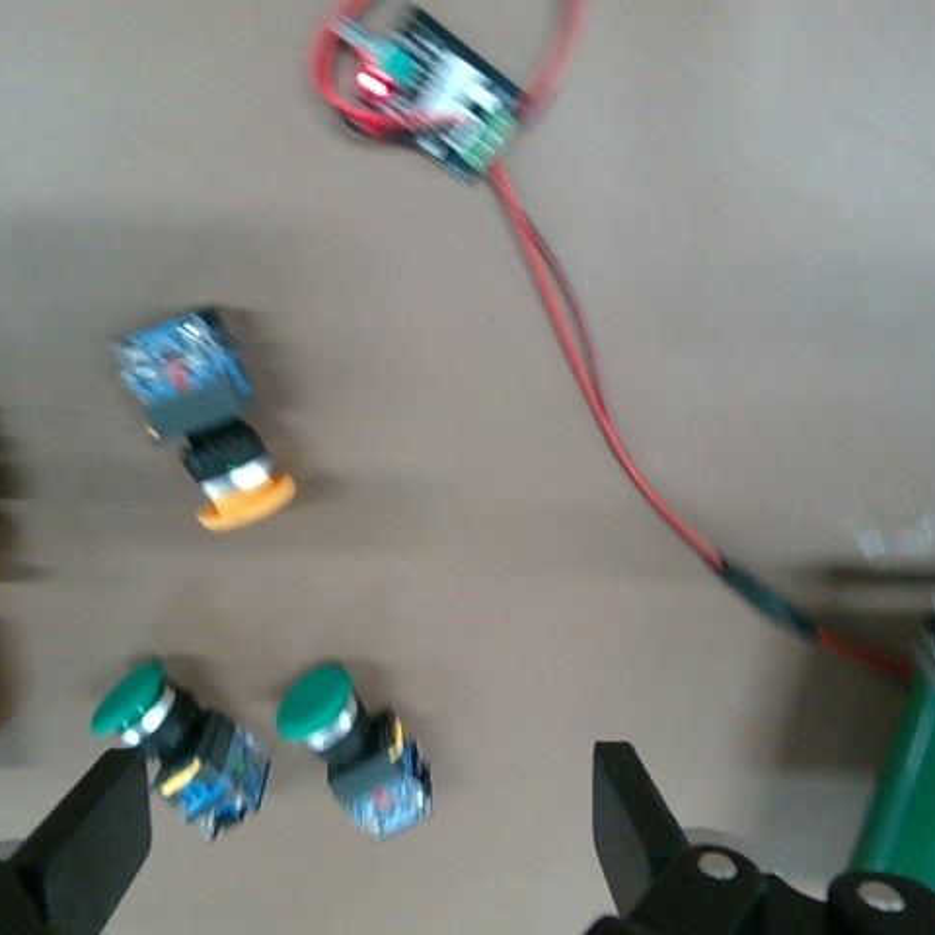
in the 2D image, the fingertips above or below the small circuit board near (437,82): Below.
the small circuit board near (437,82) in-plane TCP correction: Right by 15 millimeters, up by 185 millimeters.
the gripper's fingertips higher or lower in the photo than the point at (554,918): Higher.
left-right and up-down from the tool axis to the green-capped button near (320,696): Left by 35 millimeters, down by 48 millimeters.
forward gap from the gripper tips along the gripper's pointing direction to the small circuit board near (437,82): 103 millimeters.
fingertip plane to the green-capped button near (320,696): 161 millimeters.
